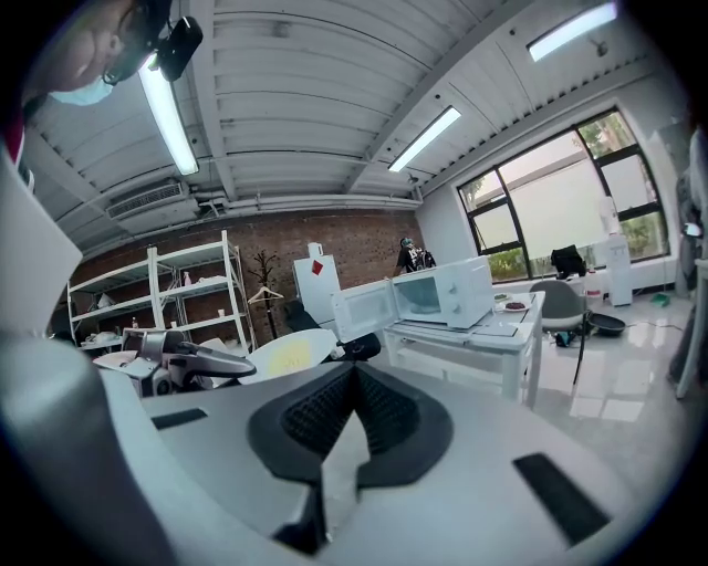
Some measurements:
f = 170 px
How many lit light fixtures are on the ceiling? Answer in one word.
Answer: Three
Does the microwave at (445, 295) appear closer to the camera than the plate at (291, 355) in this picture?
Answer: nope
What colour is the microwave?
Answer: The microwave is white.
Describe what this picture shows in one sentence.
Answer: A fisheye view from a gripper shows a bright room with an open microwave on a white table, shelves against a brick wall, a large window, and part of a person's face at the upper left.
